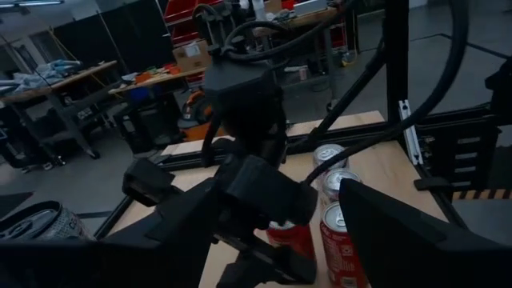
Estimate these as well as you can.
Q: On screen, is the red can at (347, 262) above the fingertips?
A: No.
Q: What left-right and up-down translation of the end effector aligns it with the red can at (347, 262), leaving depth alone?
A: The horizontal and vertical correction to target the red can at (347, 262) is 4.2 inches to the right and 8.0 inches down.
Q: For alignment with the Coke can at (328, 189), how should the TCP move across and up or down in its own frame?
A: To line the gripper up with the Coke can at (328, 189) in its own frame, it should move 3.8 inches to the right and 5.5 inches down.
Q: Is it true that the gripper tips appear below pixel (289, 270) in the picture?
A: No.
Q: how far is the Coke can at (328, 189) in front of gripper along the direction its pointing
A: The fingertips would draw level with the Coke can at (328, 189) after a forward move of 9.9 inches.
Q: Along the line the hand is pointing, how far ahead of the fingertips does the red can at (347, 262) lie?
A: The red can at (347, 262) lies ahead of the gripper tips, along the gripper axis, by 6.7 inches.
